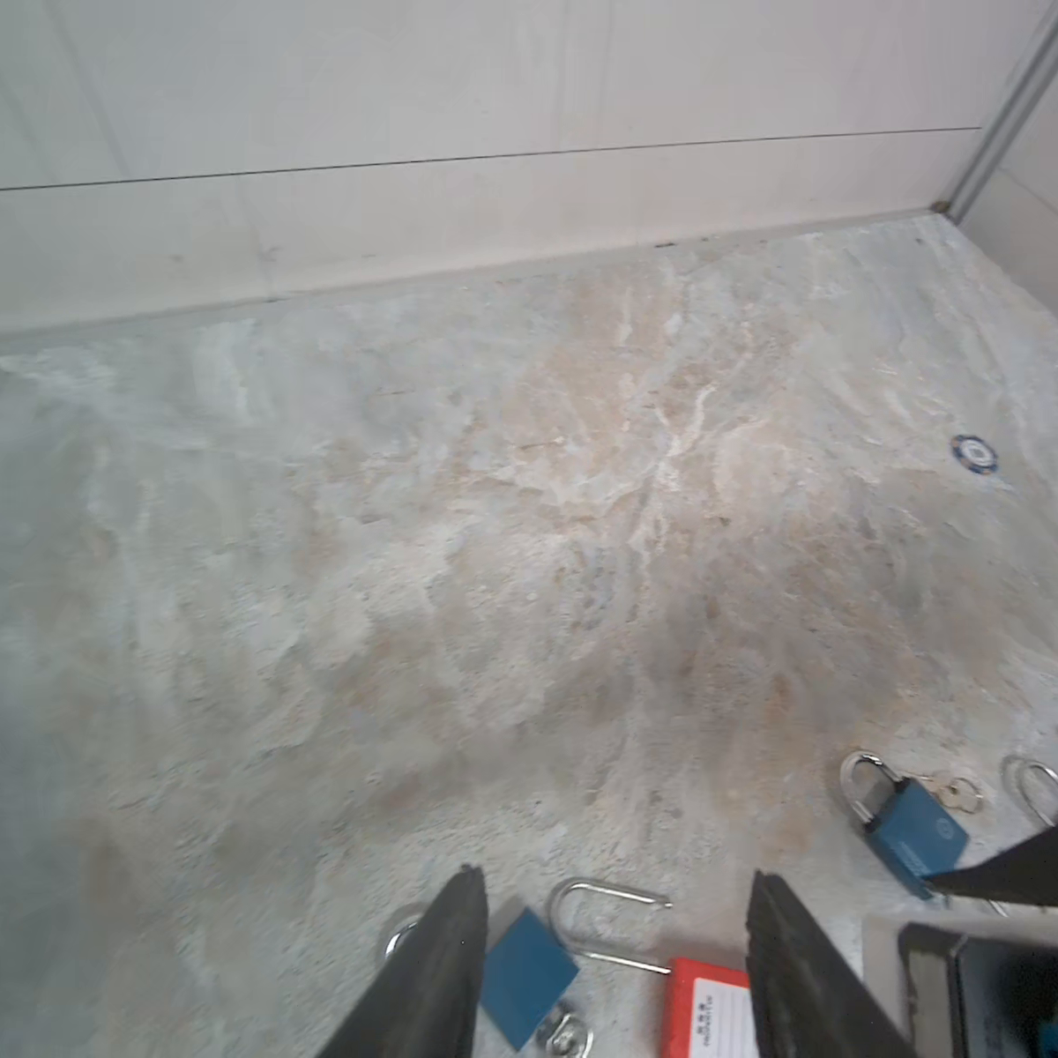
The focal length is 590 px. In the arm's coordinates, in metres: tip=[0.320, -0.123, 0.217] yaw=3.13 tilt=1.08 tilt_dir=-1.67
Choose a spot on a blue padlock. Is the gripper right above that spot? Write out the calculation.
Blue padlock: at (917, 839)
Spot straight below the gripper: (525, 967)
Offset right in the image: about 0.201 m
Offset up in the image: about 0.053 m
Image right, in the arm's axes = (cos(yaw), sin(yaw)) = (cos(3.13), sin(3.13)) = (-1.000, 0.012)
Image up, in the arm's axes = (-sin(yaw), cos(yaw)) = (-0.012, -1.000)
Move = offset right * image right + offset up * image up = 0.201 * (-1.000, 0.012) + 0.053 * (-0.012, -1.000) = (-0.202, -0.051) m
Goal = tip + move = (0.320, -0.123) + (-0.202, -0.051) = (0.118, -0.174) m
Length of the move = sqrt((-0.202)^2 + (-0.051)^2) = 0.208 m
Lined up (within 0.02 m)? 0.208 >= 0.02, so no
